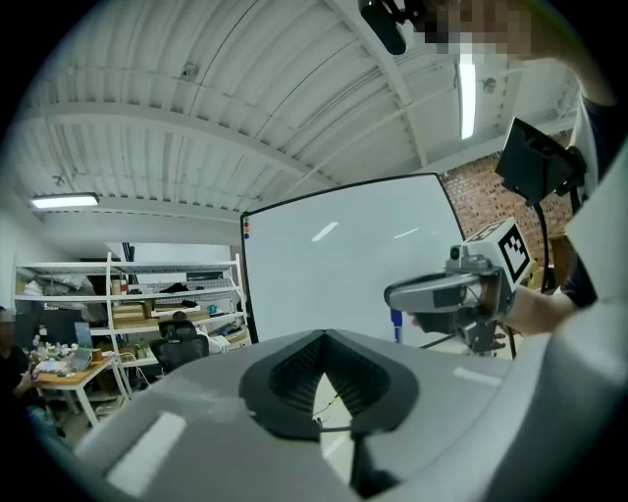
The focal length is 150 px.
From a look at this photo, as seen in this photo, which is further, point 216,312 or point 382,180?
point 216,312

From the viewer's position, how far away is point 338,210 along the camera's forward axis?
70.1 centimetres

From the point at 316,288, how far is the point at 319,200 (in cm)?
43.4

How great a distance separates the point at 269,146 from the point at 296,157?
15.55 inches

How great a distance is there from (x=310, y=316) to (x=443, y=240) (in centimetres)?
74.1

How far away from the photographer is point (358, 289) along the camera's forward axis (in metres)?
0.639

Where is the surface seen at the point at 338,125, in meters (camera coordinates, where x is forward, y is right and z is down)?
(1.311, 0.214, -1.408)

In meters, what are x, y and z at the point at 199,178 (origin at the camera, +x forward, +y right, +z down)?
(1.546, -1.584, -1.019)

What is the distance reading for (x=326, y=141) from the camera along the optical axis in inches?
60.66

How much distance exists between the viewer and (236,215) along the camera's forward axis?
2.541 m

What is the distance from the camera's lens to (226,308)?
2.653 metres

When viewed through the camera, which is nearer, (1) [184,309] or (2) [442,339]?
(2) [442,339]

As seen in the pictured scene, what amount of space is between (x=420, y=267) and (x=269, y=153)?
1.755 m

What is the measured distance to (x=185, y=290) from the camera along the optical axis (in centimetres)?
163.8

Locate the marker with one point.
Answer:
(394,323)

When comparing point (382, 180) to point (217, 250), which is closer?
point (382, 180)

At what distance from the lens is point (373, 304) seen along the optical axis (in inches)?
24.41

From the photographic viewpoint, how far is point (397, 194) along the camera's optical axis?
0.669 metres
